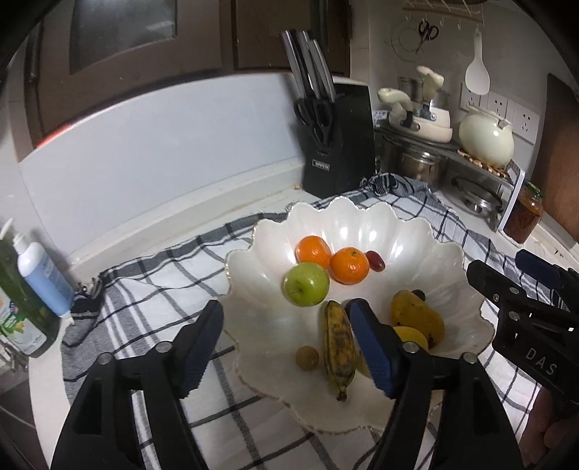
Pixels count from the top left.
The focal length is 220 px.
Prompt: If the camera's view of one object were obstructed by the other after lining them up, which would be getting obstructed, the knife block at (338, 172) or the green apple?
A) the knife block B) the green apple
Response: A)

Prompt: Making a collage where they overlap and the real depth order is kept, which of the green apple or the knife block at (338, 172) goes in front?
A) the knife block B) the green apple
Response: B)

